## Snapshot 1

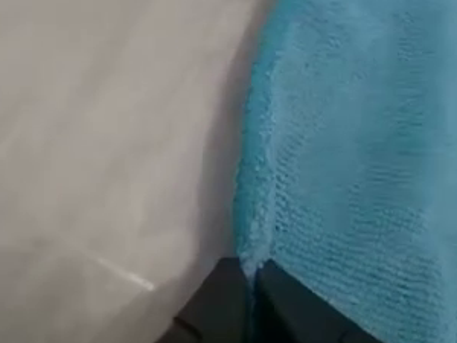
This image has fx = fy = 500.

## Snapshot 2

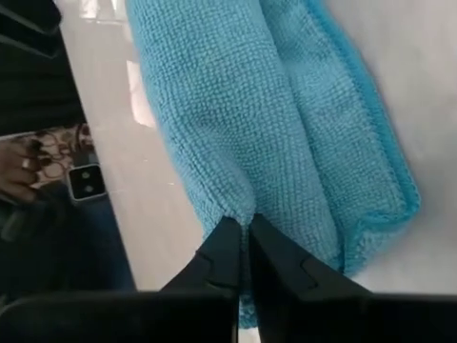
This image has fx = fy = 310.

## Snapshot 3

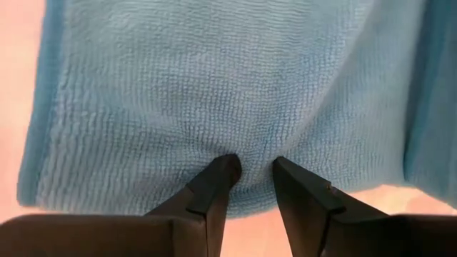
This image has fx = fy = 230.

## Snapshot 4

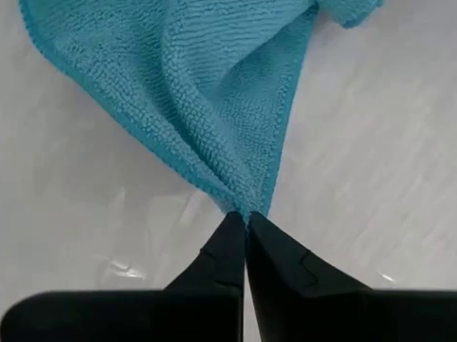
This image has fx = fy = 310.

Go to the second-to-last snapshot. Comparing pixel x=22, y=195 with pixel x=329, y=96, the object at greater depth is pixel x=329, y=96.
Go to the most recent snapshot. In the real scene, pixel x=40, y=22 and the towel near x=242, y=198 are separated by 5 inches, point to point.
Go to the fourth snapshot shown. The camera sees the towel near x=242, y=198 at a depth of 4 inches.
